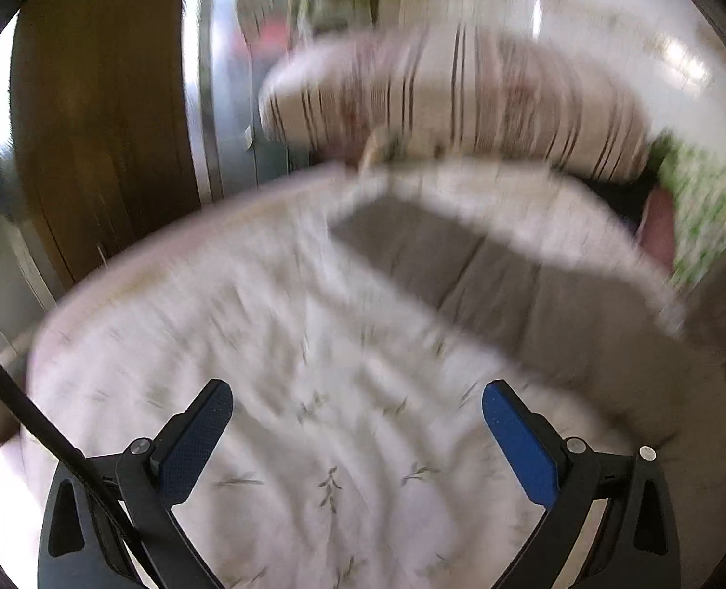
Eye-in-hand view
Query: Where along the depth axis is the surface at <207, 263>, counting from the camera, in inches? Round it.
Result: 10in
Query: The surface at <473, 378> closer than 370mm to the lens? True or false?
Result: True
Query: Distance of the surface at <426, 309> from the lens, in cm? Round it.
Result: 24cm
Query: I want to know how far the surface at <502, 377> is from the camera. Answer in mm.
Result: 199mm
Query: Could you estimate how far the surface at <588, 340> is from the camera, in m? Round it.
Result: 0.19m
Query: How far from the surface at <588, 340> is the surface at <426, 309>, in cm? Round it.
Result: 15cm
